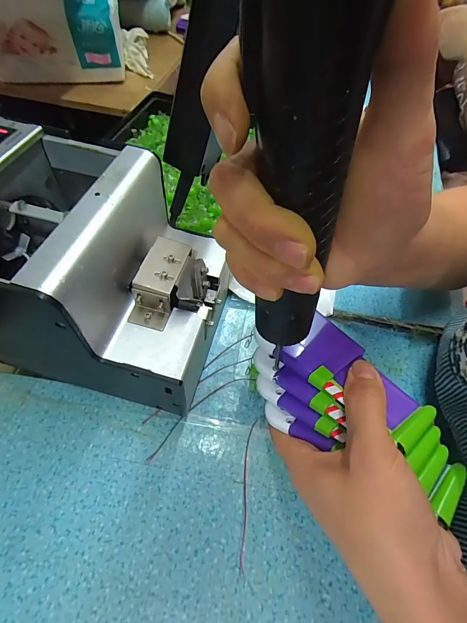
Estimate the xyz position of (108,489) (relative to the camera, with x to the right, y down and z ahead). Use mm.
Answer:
(-88, 125, 231)

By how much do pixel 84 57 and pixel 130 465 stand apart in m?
0.467

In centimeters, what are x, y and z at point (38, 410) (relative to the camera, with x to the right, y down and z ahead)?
(-15.3, 7.7, 25.4)

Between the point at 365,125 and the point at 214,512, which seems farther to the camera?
the point at 214,512

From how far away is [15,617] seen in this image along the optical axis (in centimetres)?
19.4

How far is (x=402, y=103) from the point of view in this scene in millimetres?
101

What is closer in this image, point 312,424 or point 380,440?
point 380,440

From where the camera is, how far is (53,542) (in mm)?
214

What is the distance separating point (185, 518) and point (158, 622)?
52mm

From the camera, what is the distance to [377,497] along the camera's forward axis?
0.158 metres

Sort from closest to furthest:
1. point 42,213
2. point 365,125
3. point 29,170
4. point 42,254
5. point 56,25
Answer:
point 365,125
point 42,254
point 42,213
point 29,170
point 56,25

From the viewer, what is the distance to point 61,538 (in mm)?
215

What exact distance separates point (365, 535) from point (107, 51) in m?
0.530

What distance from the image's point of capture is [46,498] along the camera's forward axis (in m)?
0.225

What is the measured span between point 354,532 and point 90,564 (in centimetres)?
16.6

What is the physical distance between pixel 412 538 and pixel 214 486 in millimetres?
131

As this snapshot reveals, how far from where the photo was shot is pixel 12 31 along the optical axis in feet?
1.146

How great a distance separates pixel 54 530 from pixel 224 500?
113 mm

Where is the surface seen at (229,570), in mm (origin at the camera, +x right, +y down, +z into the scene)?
(-2, 166, 213)

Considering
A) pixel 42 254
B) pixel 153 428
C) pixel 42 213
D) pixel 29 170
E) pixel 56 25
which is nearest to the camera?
pixel 42 254

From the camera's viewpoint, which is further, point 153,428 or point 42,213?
point 153,428

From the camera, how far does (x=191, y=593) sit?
20.6cm

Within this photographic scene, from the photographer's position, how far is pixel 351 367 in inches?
8.22
